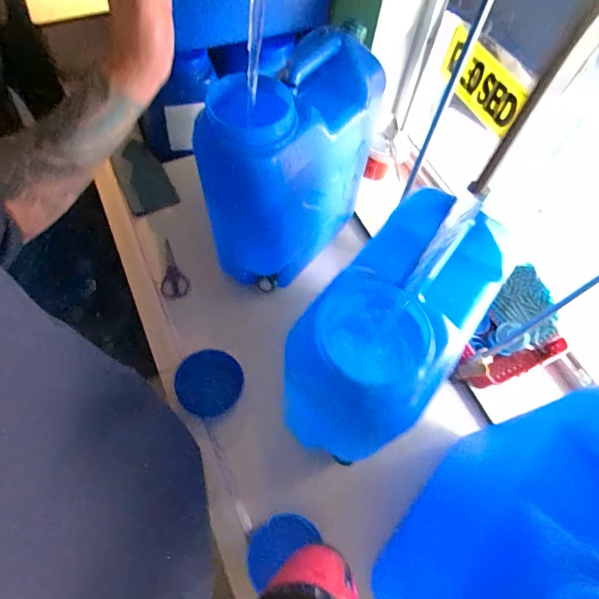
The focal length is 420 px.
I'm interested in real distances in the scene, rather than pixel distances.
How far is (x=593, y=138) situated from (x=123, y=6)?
663mm

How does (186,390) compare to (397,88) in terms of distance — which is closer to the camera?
(186,390)

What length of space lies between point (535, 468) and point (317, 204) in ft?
1.564

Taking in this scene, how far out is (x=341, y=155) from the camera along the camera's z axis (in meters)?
0.668

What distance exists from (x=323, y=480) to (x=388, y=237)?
43.5 centimetres

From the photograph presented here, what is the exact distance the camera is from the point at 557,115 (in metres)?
0.647

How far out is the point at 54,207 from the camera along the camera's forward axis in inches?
16.97

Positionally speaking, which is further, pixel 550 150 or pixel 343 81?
pixel 550 150

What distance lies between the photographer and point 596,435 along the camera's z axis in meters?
0.434

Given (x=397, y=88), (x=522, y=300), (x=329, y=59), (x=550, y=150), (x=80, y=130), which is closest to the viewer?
(x=80, y=130)

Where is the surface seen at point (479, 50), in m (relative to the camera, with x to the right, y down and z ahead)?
(0.322, -0.446, 0.745)

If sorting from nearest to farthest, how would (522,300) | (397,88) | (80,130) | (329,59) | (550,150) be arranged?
(80,130) < (329,59) < (550,150) < (522,300) < (397,88)

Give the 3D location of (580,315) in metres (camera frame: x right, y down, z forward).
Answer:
(0.517, 0.030, 0.767)

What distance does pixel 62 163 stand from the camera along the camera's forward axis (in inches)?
16.39

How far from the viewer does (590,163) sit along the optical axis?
0.668 metres

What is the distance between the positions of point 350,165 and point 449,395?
47.0cm

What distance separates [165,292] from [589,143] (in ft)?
2.586

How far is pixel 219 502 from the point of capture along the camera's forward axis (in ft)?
2.176

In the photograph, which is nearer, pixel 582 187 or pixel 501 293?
pixel 582 187

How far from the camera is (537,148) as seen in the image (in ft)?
2.318

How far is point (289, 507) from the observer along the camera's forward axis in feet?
2.275

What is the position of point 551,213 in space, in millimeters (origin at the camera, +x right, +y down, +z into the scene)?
(461, -156, 761)

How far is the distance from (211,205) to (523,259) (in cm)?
61.5
